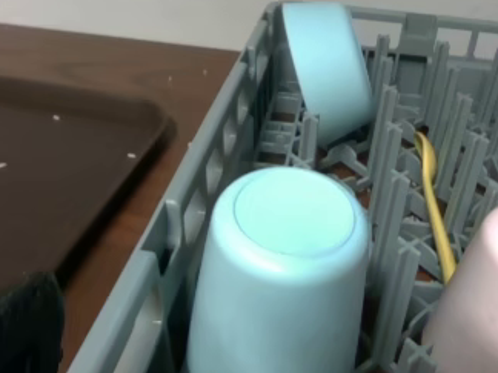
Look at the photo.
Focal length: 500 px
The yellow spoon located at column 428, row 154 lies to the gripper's right.
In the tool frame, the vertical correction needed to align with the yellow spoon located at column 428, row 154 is 10.8 cm down.
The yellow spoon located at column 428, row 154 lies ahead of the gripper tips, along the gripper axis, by 27.3 cm.
